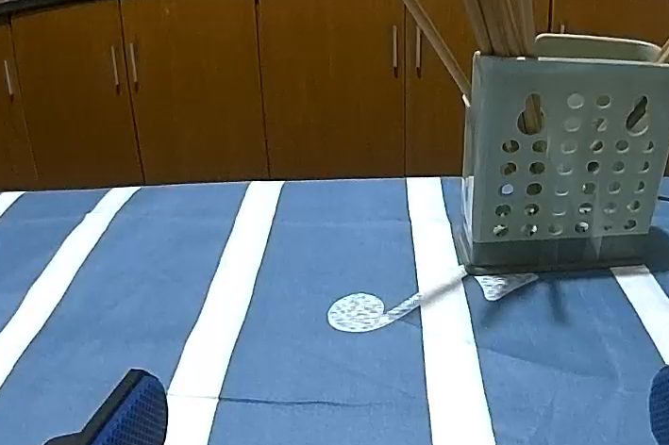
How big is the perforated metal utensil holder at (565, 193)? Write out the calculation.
Physical size: about 15.7 cm
Edges: (562, 268), (581, 36)
Size in the image = sqrt((581 - 562)^2 + (268 - 36)^2) = 233 px
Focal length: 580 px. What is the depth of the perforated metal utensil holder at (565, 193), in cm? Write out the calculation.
Depth = focal length * physical size / size in the image = 580 * 15.7 / 233 = 39.1 cm
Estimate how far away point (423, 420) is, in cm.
26.2
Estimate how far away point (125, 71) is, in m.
1.431
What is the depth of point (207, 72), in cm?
145.6
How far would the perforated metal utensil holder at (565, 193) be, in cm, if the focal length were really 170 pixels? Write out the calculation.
Depth = focal length * physical size / size in the image = 170 * 15.7 / 233 = 11.5 cm
